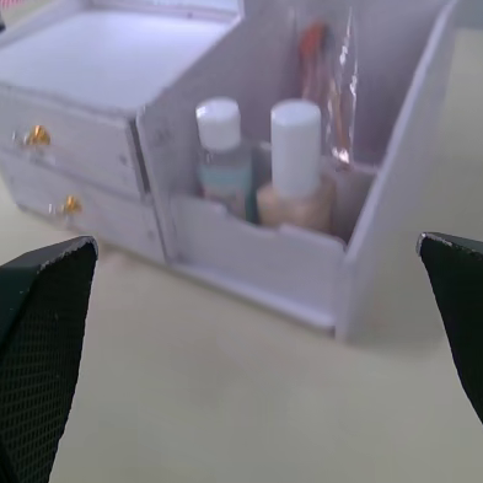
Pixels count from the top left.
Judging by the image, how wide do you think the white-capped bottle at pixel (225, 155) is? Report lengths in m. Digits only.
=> 0.028
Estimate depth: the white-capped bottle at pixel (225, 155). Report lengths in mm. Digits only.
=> 252
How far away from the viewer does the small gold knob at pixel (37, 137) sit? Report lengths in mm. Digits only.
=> 292
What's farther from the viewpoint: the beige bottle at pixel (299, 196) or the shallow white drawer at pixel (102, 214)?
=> shallow white drawer
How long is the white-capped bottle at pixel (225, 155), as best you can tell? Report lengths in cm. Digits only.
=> 6.0
